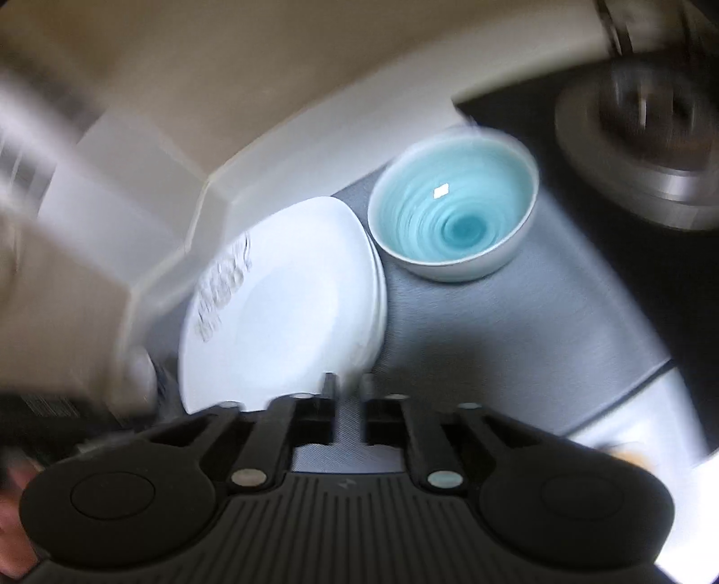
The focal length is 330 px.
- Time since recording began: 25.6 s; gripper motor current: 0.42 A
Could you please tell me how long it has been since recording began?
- It has been 25.6 s since recording began.
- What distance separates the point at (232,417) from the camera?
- 3.2 inches.
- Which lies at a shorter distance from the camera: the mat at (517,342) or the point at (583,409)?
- The point at (583,409).
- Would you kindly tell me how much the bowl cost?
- Sorry, the photo can't show that.
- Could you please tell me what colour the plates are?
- Mostly white.
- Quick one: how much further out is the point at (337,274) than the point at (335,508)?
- 8.6 inches.
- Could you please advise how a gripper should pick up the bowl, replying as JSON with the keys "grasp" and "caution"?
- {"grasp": "Pinch the rim with one finger inside and one outside, then lift straight up", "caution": "Grip gently, as it may be breakable, and avoid knocking the plates beside it"}
